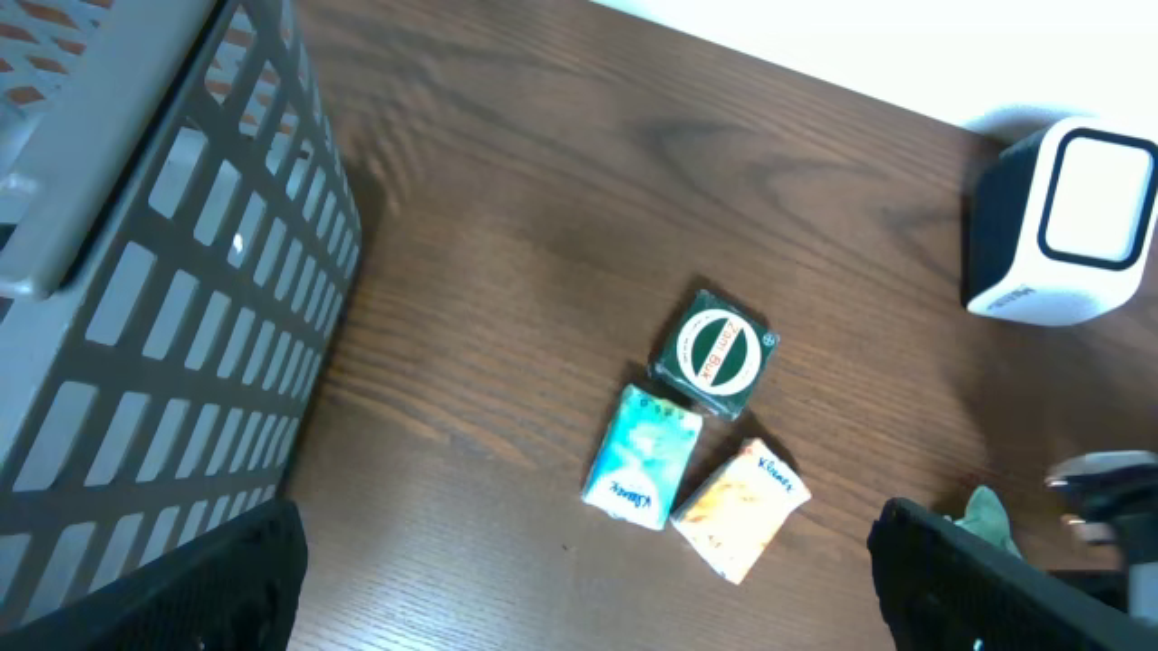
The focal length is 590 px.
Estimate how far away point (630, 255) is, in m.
0.415
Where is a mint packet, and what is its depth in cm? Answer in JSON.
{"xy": [654, 431], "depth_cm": 35.5}
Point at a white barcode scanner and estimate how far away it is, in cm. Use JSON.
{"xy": [1063, 199], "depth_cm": 37.1}
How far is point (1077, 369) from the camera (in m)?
0.432
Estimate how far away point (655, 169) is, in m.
0.433
